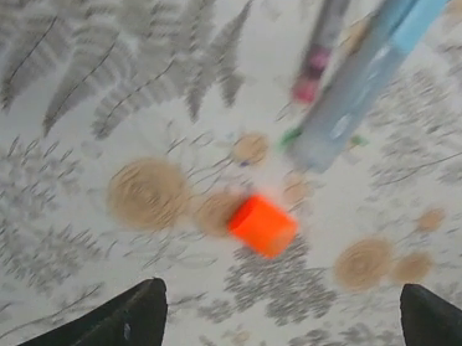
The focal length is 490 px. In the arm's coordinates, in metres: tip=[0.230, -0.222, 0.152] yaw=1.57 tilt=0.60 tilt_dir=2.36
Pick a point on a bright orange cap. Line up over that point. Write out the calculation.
Bright orange cap: at (261, 223)
Spot straight below the gripper: (180, 172)
Offset right in the image ~ 0.037 m
Offset up in the image ~ -0.030 m
Image right, in the arm's axes = (cos(yaw), sin(yaw)) = (cos(1.57), sin(1.57)) = (0.001, 1.000)
Image up, in the arm's axes = (-sin(yaw), cos(yaw)) = (-1.000, 0.001)
Move = offset right * image right + offset up * image up = 0.037 * (0.001, 1.000) + (-0.030) * (-1.000, 0.001) = (0.030, 0.037) m
Target = tip + move = (0.230, -0.222) + (0.030, 0.037) = (0.260, -0.185) m
Distance to move = sqrt(0.030**2 + 0.037**2) = 0.048 m
Lined up to begin with (within 0.02 m)? 0.048 >= 0.02, so no
